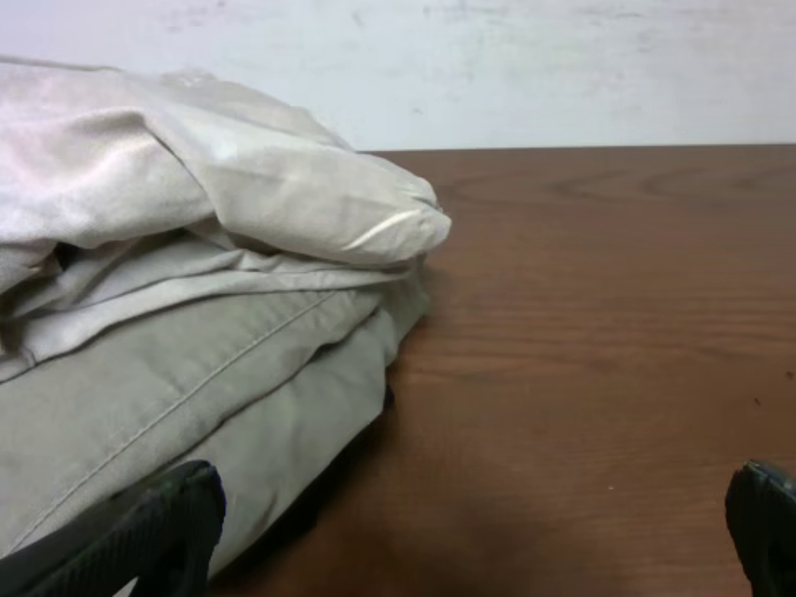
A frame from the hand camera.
Q: In which direction and by how much should the end effector translate sideways to align with the cloth near (150, 196), in inches? Answer in a sentence.
A: Laterally, the cloth near (150, 196) lies away from the gripper tips by 4.1 inches left.
Q: 2 inches forward along the gripper axis — would that still leave it short of the cloth near (150, 196)?
A: yes
Q: Find the gripper-frame vertical offset from the pointing axis to the cloth near (150, 196). Give it in inches. Answer in a sentence.
A: From the hand camera's perspective, the cloth near (150, 196) is offset from the gripper centerline by 1.1 inches up.
